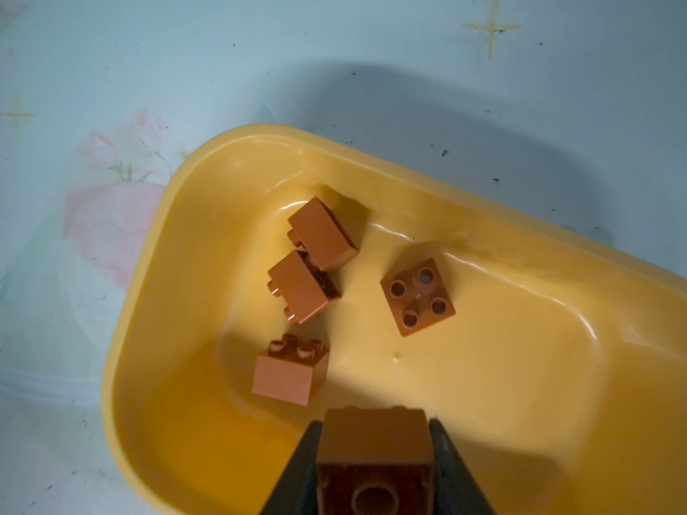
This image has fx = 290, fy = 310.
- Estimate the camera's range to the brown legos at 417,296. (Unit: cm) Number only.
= 15.7
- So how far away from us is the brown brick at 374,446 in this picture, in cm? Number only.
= 7.2
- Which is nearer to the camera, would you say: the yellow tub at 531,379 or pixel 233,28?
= yellow tub at 531,379
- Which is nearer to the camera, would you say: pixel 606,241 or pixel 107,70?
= pixel 606,241
